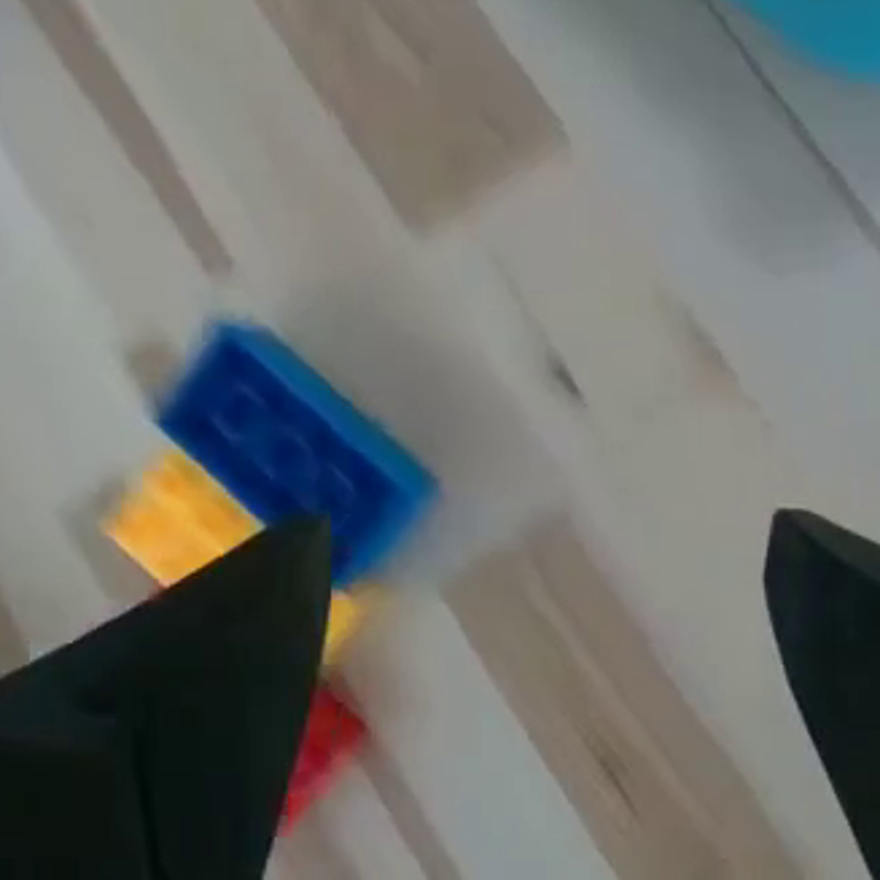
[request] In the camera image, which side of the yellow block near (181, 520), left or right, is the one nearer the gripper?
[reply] right
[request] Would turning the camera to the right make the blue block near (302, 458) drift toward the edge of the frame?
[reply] yes
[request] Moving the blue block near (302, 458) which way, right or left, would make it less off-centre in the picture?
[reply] right
